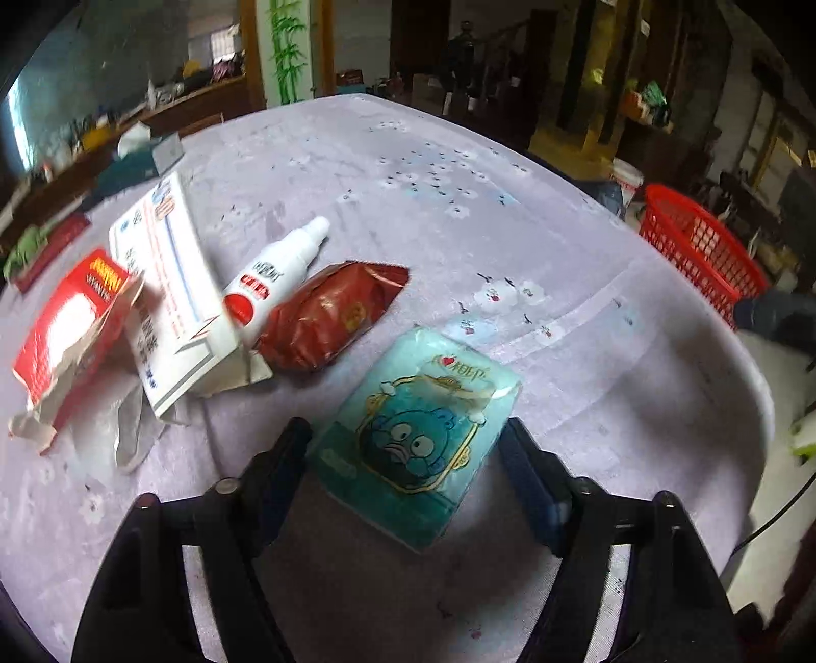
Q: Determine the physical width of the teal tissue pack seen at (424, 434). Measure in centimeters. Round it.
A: 5 centimeters
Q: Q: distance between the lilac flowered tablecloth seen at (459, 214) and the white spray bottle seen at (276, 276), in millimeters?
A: 142 millimeters
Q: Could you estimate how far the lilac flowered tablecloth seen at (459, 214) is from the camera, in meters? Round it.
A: 0.22 meters
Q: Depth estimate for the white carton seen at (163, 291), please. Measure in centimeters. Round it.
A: 10 centimeters
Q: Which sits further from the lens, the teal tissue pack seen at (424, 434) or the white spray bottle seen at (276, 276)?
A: the white spray bottle
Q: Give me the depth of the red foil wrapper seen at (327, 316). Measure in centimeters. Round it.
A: 12 centimeters
